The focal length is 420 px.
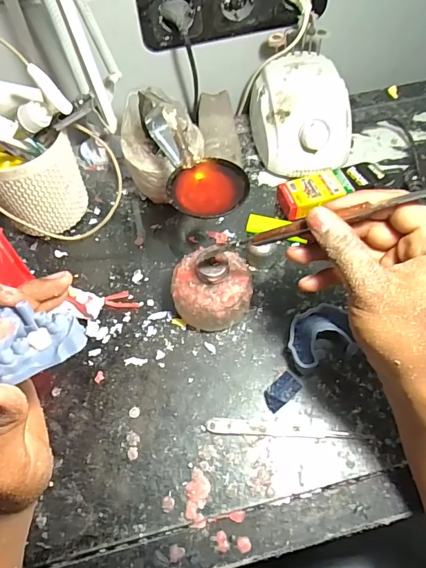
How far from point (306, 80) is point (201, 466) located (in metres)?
0.419

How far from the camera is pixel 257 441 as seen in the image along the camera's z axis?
1.169 feet

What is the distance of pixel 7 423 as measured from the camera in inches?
8.42

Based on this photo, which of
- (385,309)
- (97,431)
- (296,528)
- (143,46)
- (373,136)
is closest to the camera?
(385,309)

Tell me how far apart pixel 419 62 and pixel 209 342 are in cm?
51.4

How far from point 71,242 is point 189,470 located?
0.888 ft

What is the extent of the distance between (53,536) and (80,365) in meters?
0.138

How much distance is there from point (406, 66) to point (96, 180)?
18.17 inches

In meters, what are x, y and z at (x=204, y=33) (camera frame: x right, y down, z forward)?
(-0.010, -0.288, 0.483)

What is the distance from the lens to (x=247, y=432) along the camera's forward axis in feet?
1.180

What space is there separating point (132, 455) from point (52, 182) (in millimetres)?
266

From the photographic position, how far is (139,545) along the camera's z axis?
327mm

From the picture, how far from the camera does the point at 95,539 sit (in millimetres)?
328

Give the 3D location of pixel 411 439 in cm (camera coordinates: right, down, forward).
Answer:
(14.1, 11.0, 29.8)

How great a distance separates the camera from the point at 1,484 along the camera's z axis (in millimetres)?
221

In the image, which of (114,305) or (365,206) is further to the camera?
(114,305)

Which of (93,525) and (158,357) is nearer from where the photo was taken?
(93,525)

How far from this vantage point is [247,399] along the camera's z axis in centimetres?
37.6

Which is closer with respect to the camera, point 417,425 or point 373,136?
point 417,425

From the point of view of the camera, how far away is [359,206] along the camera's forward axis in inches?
11.11

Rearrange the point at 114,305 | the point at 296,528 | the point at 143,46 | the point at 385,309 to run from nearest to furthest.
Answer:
the point at 385,309
the point at 296,528
the point at 114,305
the point at 143,46

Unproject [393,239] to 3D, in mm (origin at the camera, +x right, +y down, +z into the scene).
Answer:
(124, -31, 289)

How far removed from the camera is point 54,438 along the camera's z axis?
14.29 inches
